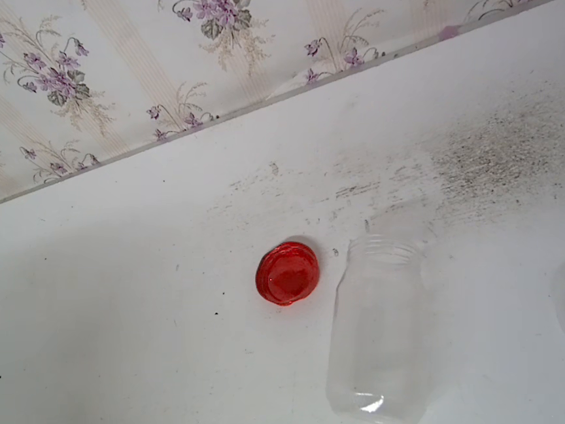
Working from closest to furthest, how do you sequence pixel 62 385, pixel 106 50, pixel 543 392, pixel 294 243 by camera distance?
pixel 543 392, pixel 294 243, pixel 62 385, pixel 106 50

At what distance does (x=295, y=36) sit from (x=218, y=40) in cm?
9.3

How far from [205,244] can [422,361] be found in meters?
0.257

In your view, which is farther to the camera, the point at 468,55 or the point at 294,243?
the point at 468,55

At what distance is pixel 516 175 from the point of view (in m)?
0.418

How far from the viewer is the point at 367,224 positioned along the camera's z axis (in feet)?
1.458

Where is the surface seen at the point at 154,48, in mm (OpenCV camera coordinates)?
(-159, -186, 540)

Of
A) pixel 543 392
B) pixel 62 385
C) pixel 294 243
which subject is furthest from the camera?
pixel 62 385

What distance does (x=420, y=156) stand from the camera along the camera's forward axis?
461mm

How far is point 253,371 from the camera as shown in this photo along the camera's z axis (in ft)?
1.345

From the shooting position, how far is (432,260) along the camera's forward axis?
0.405 metres

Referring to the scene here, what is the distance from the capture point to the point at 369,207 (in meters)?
0.452

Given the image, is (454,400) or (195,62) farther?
(195,62)

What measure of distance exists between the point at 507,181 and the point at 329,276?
178 millimetres

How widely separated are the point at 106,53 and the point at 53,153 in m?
0.204

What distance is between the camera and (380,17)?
53.9cm

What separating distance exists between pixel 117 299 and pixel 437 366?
1.166 ft

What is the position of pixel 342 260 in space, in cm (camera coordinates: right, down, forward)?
(5.8, 4.5, 43.4)

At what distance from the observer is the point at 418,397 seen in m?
0.355

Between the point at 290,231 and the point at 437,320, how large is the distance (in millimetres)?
167

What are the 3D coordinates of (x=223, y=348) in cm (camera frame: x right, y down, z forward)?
(-5.9, 12.8, 43.1)

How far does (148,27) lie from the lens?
0.520 meters

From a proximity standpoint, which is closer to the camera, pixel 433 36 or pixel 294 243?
pixel 294 243
